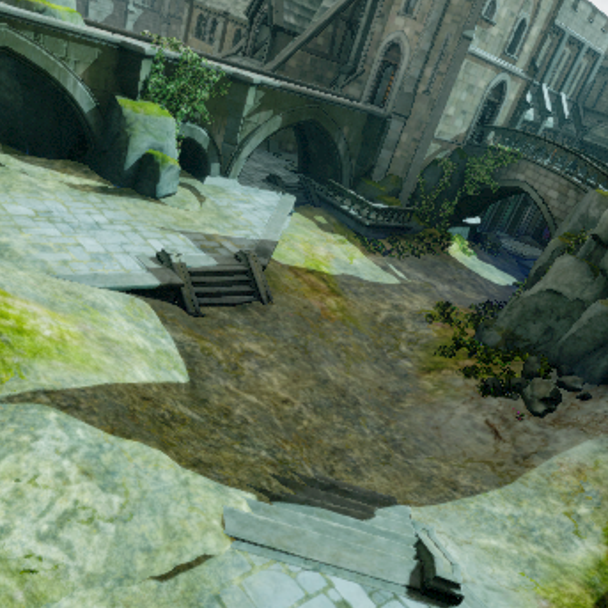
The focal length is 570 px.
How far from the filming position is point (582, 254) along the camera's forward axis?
2361 centimetres

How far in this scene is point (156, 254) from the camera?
18239mm

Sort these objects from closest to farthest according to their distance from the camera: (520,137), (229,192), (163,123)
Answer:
(163,123)
(229,192)
(520,137)

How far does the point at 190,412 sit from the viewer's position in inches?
496

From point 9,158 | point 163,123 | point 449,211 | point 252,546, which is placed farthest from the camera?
point 449,211

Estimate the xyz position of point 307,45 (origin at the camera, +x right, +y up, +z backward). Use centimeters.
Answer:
(28, 1606, -3731)

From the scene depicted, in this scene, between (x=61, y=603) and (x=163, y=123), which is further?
(x=163, y=123)

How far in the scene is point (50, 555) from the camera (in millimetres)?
7708

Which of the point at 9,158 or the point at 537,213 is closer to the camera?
the point at 9,158

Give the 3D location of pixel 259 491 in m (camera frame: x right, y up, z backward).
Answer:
(-0.85, -3.65, -10.66)

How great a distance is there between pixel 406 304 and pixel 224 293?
9.77 meters

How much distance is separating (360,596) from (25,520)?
5.23 metres

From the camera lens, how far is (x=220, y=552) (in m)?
8.81

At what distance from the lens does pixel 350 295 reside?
23783 millimetres

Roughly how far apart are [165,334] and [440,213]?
937 inches

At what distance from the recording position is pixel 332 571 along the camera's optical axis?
910cm

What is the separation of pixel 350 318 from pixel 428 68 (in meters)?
18.6

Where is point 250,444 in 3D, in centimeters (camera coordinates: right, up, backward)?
(-119, -320, -1262)

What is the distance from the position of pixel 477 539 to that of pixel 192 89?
68.9 ft

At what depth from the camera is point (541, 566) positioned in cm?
1161

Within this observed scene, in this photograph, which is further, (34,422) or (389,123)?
(389,123)

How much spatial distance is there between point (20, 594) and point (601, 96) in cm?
5563

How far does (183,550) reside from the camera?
28.2 feet
